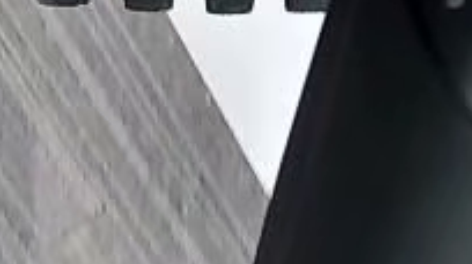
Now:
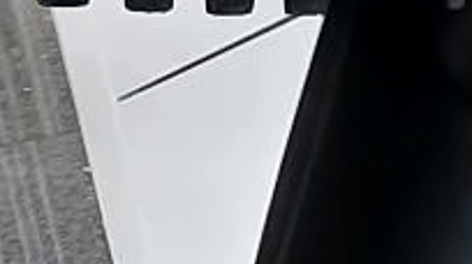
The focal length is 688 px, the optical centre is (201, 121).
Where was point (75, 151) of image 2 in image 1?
out of view
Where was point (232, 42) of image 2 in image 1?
out of view
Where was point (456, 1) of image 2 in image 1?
on the gripper
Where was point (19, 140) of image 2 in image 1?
out of view
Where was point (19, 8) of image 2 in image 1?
out of view
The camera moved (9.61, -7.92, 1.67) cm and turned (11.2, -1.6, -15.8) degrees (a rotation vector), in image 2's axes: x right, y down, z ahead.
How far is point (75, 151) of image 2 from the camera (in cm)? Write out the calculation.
In image 1: out of view, so can't triangulate
Estimated depth ≈ 65.1 cm
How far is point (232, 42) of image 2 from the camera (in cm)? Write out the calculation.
In image 1: out of view, so can't triangulate
Estimated depth ≈ 40.0 cm
